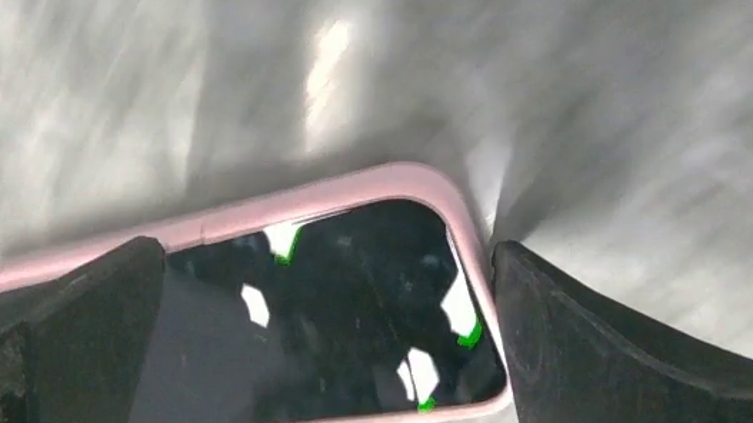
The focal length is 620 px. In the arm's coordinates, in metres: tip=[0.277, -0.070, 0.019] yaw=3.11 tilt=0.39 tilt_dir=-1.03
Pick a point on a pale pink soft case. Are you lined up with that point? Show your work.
Pale pink soft case: pixel (303, 316)
Where the gripper would land: (331, 233)
Offset right in the picture ≈ -0.007 m
Offset up in the picture ≈ -0.028 m
Picture right, in the arm's axes = (cos(yaw), sin(yaw)) = (cos(3.11), sin(3.11)) = (-1.000, 0.032)
Picture up, in the arm's axes = (-sin(yaw), cos(yaw)) = (-0.032, -1.000)
Move = offset right × picture right + offset up × picture up = -0.007 × (-1.000, 0.032) + (-0.028) × (-0.032, -1.000) = (0.008, 0.028) m
Target = tip + move = (0.277, -0.070) + (0.008, 0.028) = (0.285, -0.042) m
Distance to move = √(0.008² + 0.028²) = 0.029 m
Lined up (within 0.02 m)? 0.029 ≥ 0.02, so no
